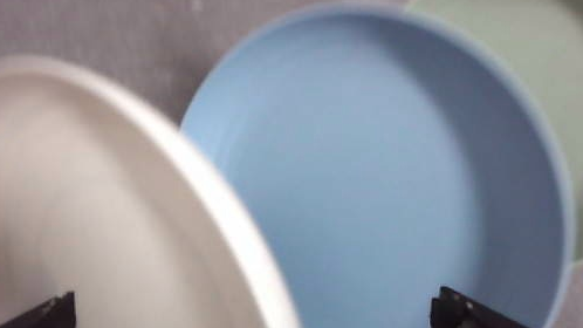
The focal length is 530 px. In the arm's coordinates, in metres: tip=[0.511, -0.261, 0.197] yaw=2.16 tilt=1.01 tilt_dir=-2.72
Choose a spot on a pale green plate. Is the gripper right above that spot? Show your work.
Pale green plate: at (546, 14)
Spot straight below the gripper: (251, 315)
Error right in the image ≈ 0.188 m
Error up in the image ≈ 0.224 m
Image right, in the arm's axes = (cos(yaw), sin(yaw)) = (cos(2.16), sin(2.16)) = (-0.556, 0.831)
Image up, in the arm's axes = (-sin(yaw), cos(yaw)) = (-0.831, -0.556)
Move = error right × image right + error up × image up = 0.188 × (-0.556, 0.831) + 0.224 × (-0.831, -0.556) = (-0.291, 0.032) m
Target = tip + move = (0.511, -0.261) + (-0.291, 0.032) = (0.220, -0.229) m
Length of the move = √((-0.291)² + 0.032²) = 0.293 m
Lined up (within 0.02 m)? 0.293 ≥ 0.02, so no
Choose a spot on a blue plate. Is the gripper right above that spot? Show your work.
Blue plate: at (395, 169)
Spot straight below the gripper: (251, 315)
Error right in the image ≈ 0.083 m
Error up in the image ≈ 0.107 m
Image right, in the arm's axes = (cos(yaw), sin(yaw)) = (cos(2.16), sin(2.16)) = (-0.556, 0.831)
Image up, in the arm's axes = (-sin(yaw), cos(yaw)) = (-0.831, -0.556)
Move = error right × image right + error up × image up = 0.083 × (-0.556, 0.831) + 0.107 × (-0.831, -0.556) = (-0.135, 0.009) m
Target = tip + move = (0.511, -0.261) + (-0.135, 0.009) = (0.376, -0.252) m
Length of the move = √((-0.135)² + 0.009²) = 0.135 m
Lined up (within 0.02 m)? 0.135 ≥ 0.02, so no
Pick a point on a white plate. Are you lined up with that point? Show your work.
White plate: at (67, 188)
Spot straight below the gripper: (251, 315)
Error right in the image ≈ -0.060 m
Error up in the image ≈ 0.067 m
Image right, in the arm's axes = (cos(yaw), sin(yaw)) = (cos(2.16), sin(2.16)) = (-0.556, 0.831)
Image up, in the arm's axes = (-sin(yaw), cos(yaw)) = (-0.831, -0.556)
Move = error right × image right + error up × image up = -0.060 × (-0.556, 0.831) + 0.067 × (-0.831, -0.556) = (-0.022, -0.087) m
Target = tip + move = (0.511, -0.261) + (-0.022, -0.087) = (0.489, -0.348) m
Length of the move = √((-0.022)² + (-0.087)²) = 0.090 m
Lined up (within 0.02 m)? 0.090 ≥ 0.02, so no
